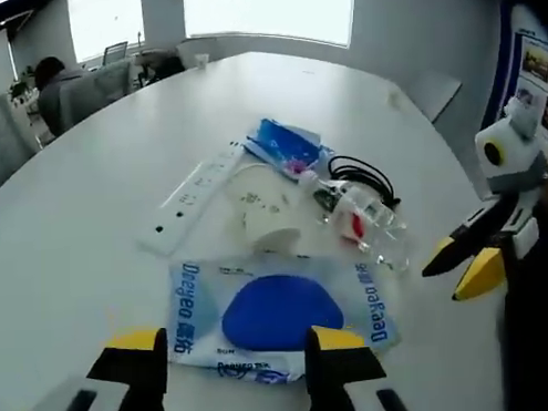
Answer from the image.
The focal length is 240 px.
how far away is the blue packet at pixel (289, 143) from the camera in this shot Around 379 mm
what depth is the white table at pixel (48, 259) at Around 215 mm
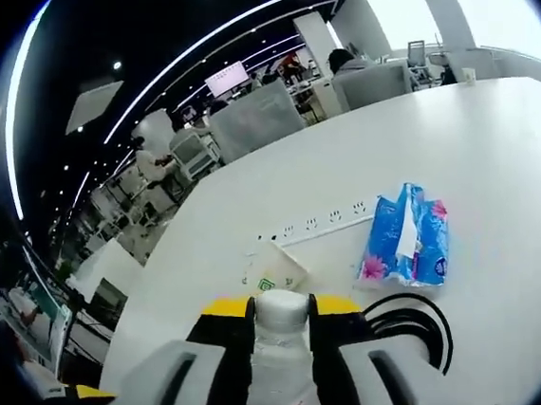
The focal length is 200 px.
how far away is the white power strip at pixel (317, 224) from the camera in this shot Around 335 mm
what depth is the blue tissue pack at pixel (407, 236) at Around 159 mm
